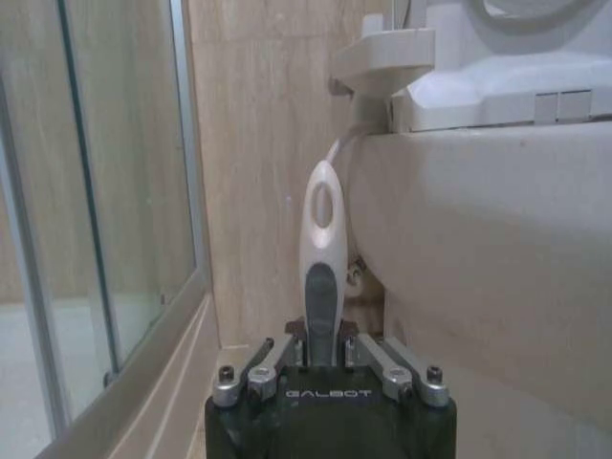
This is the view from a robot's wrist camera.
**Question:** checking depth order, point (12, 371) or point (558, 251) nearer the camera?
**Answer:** point (558, 251)

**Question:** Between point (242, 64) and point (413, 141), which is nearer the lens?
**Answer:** point (413, 141)

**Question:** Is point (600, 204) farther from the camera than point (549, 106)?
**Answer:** nope

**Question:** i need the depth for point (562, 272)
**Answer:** 9.0 inches

